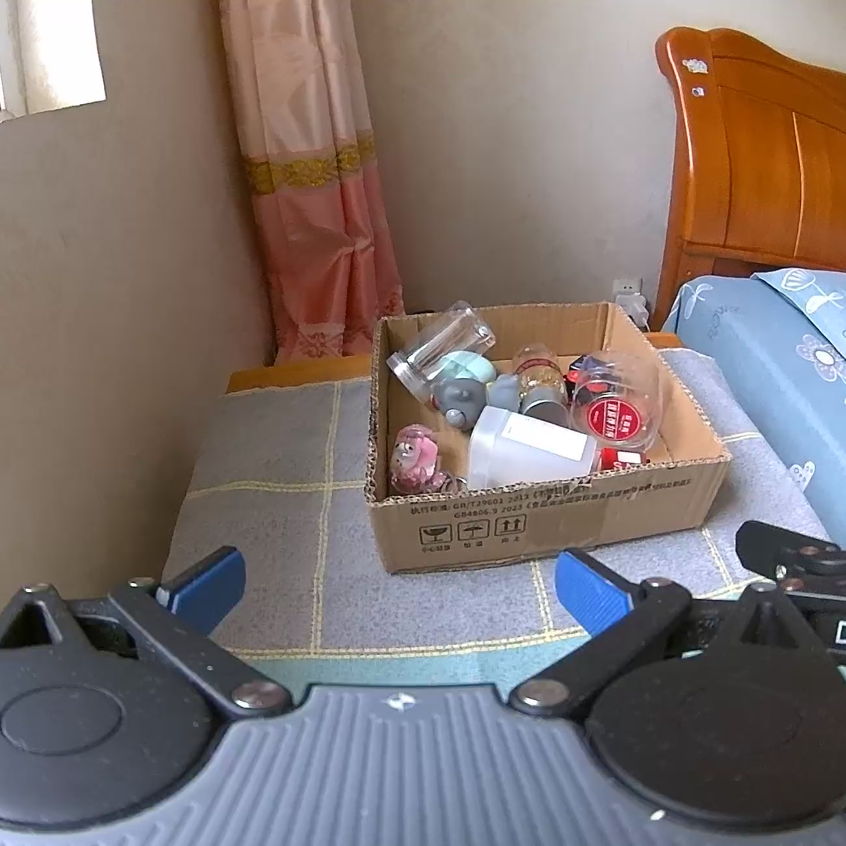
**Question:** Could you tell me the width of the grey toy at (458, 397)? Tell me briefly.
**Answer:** 1.6 in or so.

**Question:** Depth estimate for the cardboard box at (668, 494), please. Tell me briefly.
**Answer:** It's roughly 11.3 in from the lens.

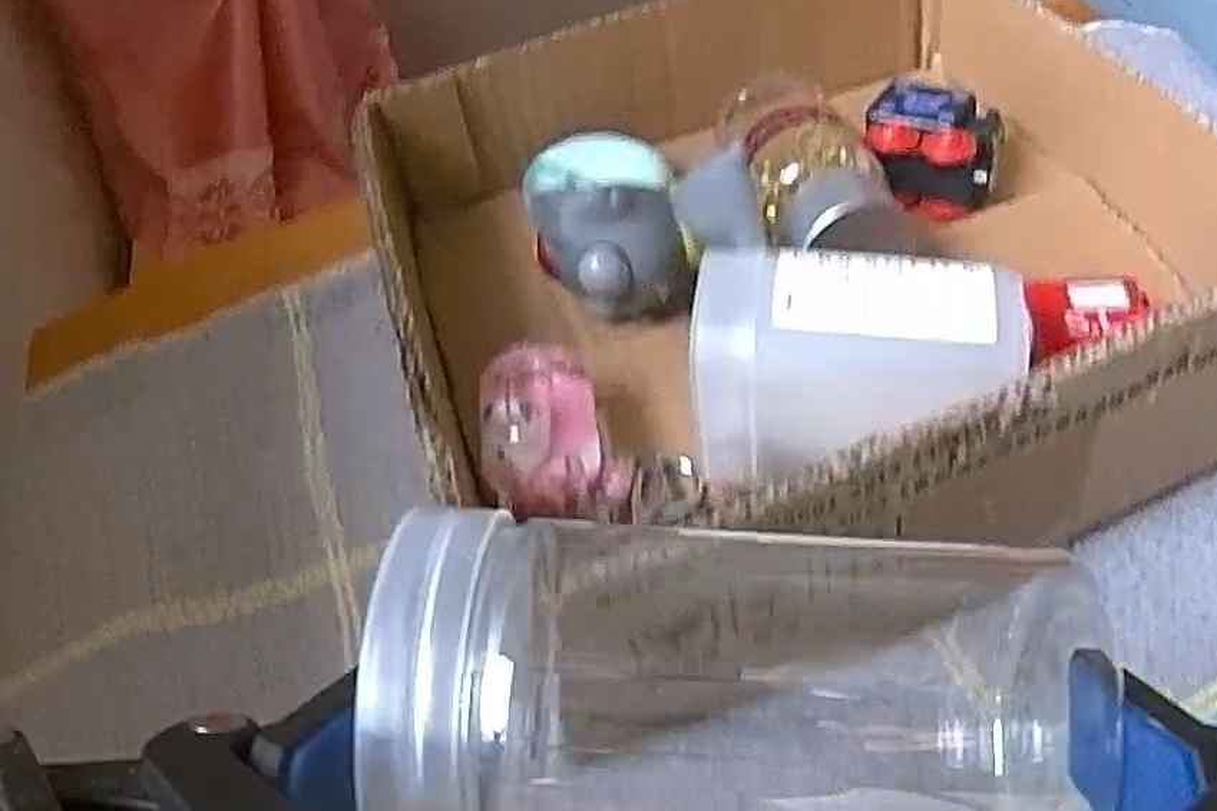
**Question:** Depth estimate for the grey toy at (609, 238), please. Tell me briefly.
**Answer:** It's roughly 12.4 in from the lens.

